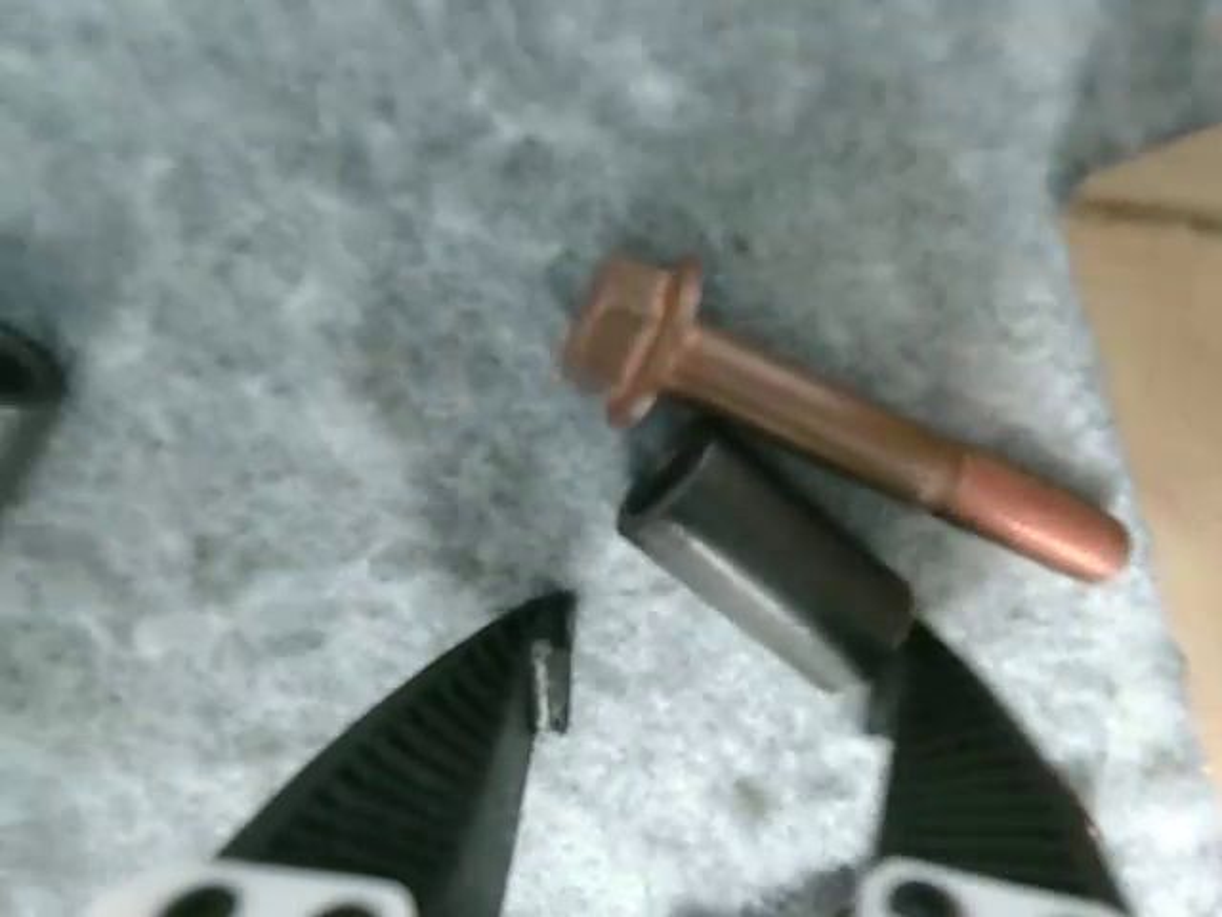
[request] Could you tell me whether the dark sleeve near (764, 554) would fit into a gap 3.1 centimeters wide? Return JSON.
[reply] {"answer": true}
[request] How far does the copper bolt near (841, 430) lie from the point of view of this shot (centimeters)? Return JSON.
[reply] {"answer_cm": 9.2}
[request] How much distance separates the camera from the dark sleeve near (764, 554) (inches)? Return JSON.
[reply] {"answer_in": 3.7}
